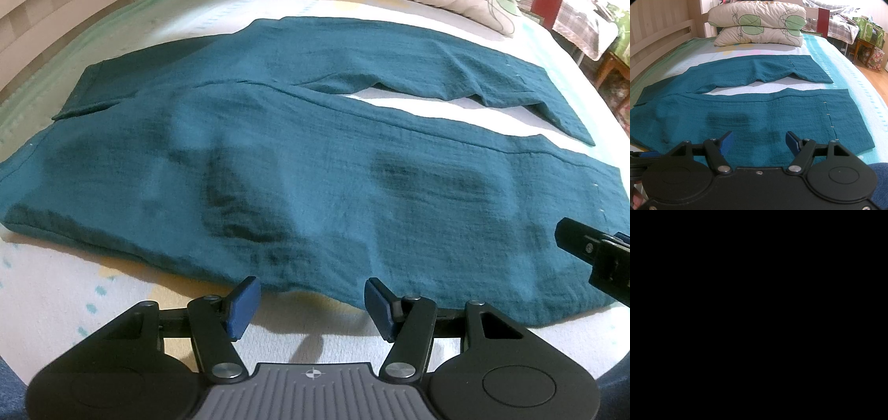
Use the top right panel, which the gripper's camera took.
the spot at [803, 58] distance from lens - 47.3 cm
